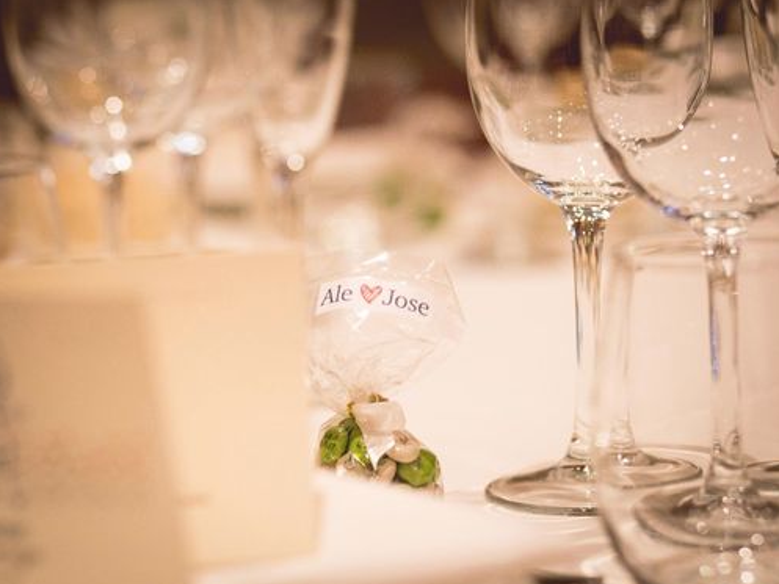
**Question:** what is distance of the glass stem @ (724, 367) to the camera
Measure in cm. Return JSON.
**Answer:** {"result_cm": 72.1}

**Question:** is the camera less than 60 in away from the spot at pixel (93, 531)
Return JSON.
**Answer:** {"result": true}

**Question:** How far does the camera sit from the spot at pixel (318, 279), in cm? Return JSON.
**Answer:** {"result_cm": 84.7}

